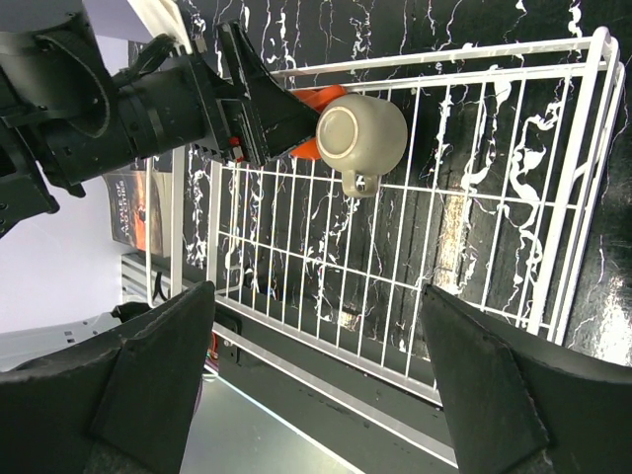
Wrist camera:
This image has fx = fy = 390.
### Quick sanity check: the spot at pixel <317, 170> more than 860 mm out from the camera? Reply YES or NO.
NO

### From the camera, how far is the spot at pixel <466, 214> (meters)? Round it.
0.33 m

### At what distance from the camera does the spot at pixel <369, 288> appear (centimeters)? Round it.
42 cm

